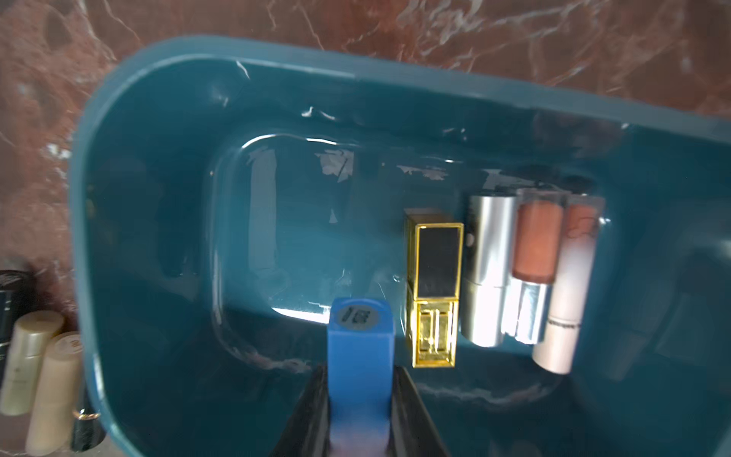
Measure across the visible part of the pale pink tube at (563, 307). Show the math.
True size ≈ 9.1 cm
Edge pixels: (549, 371), (588, 197)
Size in the image = √((588 − 549)² + (371 − 197)²) = 178 px
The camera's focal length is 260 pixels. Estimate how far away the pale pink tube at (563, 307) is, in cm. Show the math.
Depth = focal length × true size ÷ size in the image = 260 × 9.1 ÷ 178 = 13.3 cm
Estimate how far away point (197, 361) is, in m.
0.140
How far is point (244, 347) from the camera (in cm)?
16.3
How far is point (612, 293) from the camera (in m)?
0.141
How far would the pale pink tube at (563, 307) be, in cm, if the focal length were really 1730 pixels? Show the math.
Depth = focal length × true size ÷ size in the image = 1730 × 9.1 ÷ 178 = 88.4 cm
